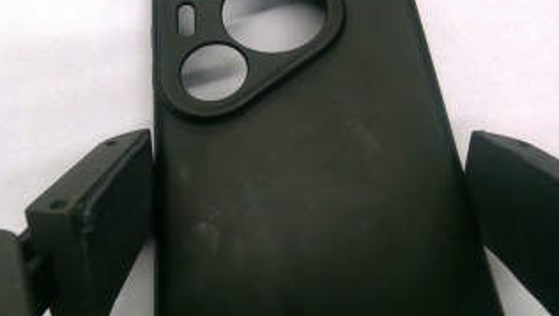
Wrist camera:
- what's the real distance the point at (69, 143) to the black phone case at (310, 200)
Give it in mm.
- That's roughly 70 millimeters.
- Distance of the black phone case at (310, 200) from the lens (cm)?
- Maybe 8.4 centimeters.
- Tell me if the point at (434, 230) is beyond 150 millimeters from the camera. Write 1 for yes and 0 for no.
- 0
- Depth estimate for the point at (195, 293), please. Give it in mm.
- Roughly 79 millimeters from the viewpoint.
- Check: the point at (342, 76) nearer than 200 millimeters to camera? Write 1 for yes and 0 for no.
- 1
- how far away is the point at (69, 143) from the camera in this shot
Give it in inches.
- Its depth is about 4.2 inches.
